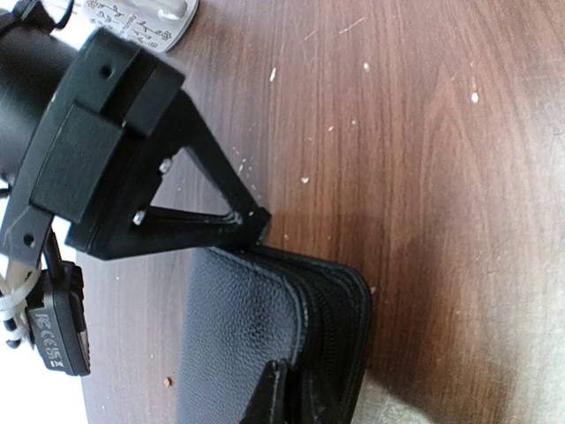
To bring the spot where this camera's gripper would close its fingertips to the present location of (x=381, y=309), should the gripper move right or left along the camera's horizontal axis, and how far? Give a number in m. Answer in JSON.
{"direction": "right", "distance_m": 0.036}

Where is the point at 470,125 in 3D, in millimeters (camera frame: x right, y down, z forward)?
(70, -37, 96)

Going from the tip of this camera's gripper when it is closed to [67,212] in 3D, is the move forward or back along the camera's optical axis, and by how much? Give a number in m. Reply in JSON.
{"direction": "back", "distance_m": 0.033}

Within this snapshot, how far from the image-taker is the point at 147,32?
24.9 centimetres

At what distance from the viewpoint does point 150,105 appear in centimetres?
6.6

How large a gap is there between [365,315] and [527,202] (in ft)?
0.246

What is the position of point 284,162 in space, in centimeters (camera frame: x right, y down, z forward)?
(-0.3, -3.0, 15.4)

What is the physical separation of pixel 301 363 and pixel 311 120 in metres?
0.114

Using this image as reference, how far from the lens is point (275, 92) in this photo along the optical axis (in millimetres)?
165

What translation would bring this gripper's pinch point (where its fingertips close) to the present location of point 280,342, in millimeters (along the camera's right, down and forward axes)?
(-4, -11, 3)

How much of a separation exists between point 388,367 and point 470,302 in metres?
0.042

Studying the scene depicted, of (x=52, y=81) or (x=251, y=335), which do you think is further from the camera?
(x=251, y=335)

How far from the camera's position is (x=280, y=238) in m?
0.150

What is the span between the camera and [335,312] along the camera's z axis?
9.8cm

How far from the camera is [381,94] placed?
0.402ft

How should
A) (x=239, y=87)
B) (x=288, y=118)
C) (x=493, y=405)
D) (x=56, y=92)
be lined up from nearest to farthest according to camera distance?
(x=56, y=92), (x=493, y=405), (x=288, y=118), (x=239, y=87)

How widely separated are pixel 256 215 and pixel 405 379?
98 millimetres

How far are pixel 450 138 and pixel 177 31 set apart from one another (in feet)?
0.986

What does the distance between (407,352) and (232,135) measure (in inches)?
6.26

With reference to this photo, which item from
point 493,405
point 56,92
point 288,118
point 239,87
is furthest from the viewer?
point 239,87

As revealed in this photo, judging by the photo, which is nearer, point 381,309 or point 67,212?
point 67,212

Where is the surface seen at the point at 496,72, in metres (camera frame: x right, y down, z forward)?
(0.083, -0.059, 0.089)

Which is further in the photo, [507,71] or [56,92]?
[507,71]

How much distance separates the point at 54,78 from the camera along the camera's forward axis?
62 millimetres

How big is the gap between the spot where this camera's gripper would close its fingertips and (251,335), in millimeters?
25

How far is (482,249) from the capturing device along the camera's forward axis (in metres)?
0.091

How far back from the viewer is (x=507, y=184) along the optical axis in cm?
8.7
